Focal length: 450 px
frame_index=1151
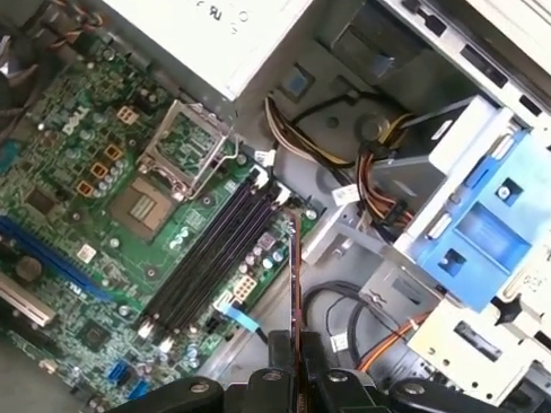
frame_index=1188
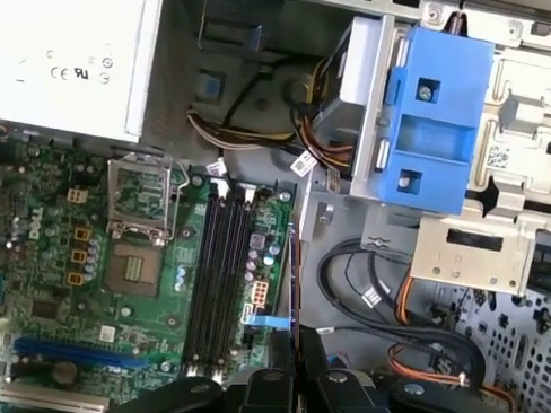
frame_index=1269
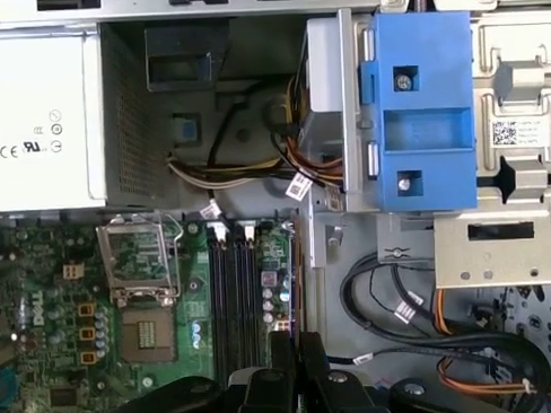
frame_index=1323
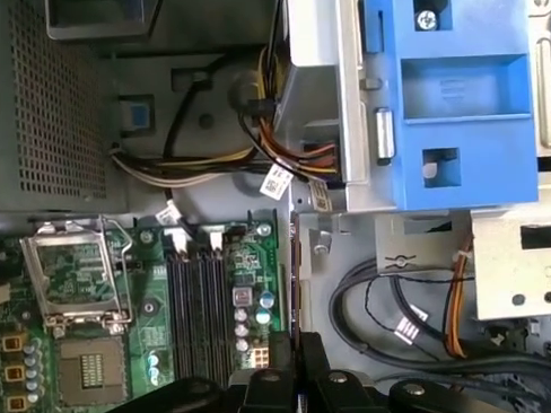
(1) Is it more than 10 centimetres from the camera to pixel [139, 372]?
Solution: yes
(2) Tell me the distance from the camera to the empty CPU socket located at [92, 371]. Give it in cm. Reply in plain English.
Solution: The empty CPU socket located at [92, 371] sits 26.5 centimetres from the camera.
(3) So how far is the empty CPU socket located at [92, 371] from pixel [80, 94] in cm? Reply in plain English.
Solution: The Euclidean distance from the empty CPU socket located at [92, 371] to pixel [80, 94] measures 16.5 centimetres.
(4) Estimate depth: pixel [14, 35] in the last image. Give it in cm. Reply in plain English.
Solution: Seen from the camera, pixel [14, 35] in the last image lies at a depth of 15.0 centimetres.
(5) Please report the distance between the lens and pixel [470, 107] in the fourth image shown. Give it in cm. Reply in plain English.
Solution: The distance from the camera to pixel [470, 107] in the fourth image shown comes out to 13.1 centimetres.
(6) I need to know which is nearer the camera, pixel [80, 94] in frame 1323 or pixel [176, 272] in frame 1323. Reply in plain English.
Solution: When pixel [80, 94] in frame 1323 and pixel [176, 272] in frame 1323 are compared by distance to the camera, the closer is pixel [80, 94] in frame 1323.
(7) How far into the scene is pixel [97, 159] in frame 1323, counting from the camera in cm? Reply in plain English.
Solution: Pixel [97, 159] in frame 1323 appears at a camera distance of 23.2 centimetres.
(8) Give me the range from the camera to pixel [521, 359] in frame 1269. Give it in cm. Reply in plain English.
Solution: Pixel [521, 359] in frame 1269 sits 28.7 centimetres from the camera.
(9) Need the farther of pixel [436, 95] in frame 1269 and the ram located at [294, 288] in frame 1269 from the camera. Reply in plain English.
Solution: Of pixel [436, 95] in frame 1269 and the ram located at [294, 288] in frame 1269, the one with the larger depth is the ram located at [294, 288] in frame 1269.
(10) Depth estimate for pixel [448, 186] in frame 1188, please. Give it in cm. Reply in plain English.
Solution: Pixel [448, 186] in frame 1188 appears at a camera distance of 21.3 centimetres.
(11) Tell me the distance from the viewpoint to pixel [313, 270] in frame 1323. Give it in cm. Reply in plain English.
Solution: The range from the camera to pixel [313, 270] in frame 1323 is 29.1 centimetres.
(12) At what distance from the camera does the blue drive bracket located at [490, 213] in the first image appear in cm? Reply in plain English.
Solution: Measured from the camera, the blue drive bracket located at [490, 213] in the first image is 21.6 centimetres away.
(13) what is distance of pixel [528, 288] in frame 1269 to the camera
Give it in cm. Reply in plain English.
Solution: The depth at pixel [528, 288] in frame 1269 is 30.1 centimetres.
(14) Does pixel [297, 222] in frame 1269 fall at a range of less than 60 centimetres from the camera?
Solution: yes
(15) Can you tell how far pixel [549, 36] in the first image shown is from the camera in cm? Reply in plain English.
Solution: The z-distance from the camera to pixel [549, 36] in the first image shown is 34.5 centimetres.
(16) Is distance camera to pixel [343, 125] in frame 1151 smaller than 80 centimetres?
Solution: yes
